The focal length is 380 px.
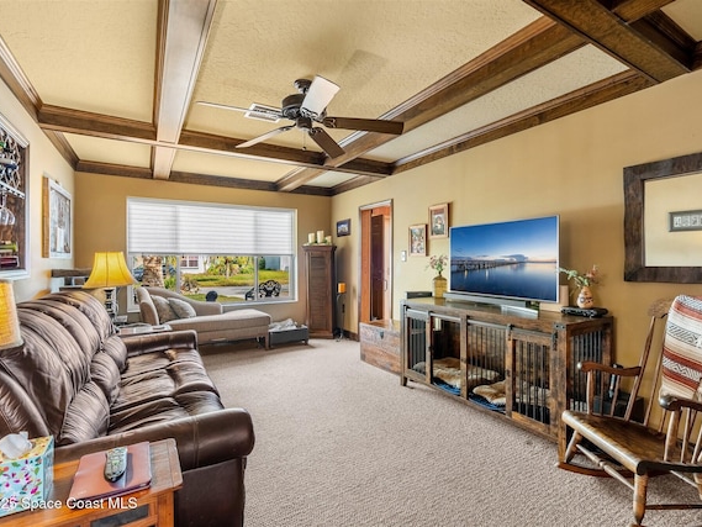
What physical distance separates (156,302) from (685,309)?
5284 millimetres

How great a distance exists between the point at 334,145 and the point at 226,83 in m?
0.90

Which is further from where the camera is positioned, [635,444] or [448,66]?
[448,66]

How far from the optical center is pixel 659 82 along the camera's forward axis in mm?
2343

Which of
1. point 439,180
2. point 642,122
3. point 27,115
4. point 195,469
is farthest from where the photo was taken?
point 439,180

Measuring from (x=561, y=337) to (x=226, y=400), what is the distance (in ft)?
9.12

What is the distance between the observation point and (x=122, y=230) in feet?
17.4

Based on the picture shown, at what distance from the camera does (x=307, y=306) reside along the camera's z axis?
6089mm

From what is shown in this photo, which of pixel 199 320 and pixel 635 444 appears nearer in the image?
pixel 635 444

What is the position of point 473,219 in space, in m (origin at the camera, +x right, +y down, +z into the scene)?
(1.24, -0.45, 3.78)

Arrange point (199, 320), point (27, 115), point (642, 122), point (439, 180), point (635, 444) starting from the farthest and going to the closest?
point (199, 320)
point (439, 180)
point (27, 115)
point (642, 122)
point (635, 444)

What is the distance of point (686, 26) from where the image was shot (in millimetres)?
2005

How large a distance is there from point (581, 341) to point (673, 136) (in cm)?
145

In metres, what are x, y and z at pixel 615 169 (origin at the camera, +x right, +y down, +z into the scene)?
(1.88, -0.67, 2.61)

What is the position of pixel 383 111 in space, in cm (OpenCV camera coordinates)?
(28, -131, 325)

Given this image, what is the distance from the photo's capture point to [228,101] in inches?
121

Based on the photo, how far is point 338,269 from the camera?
6444 mm

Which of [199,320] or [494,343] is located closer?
[494,343]

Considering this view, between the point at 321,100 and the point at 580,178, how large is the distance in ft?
6.65

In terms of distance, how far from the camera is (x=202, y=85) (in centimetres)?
283

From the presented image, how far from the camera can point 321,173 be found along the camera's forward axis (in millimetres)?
5009

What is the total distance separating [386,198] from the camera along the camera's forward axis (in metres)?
5.14

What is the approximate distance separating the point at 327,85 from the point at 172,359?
92.7 inches
